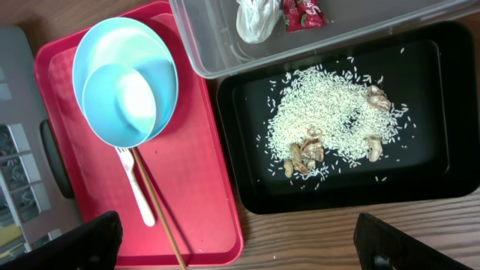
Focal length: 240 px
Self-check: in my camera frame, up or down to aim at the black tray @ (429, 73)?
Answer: Up.
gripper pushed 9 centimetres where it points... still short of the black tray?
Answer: Yep.
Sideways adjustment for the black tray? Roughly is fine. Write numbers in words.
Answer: Right by twenty-two centimetres.
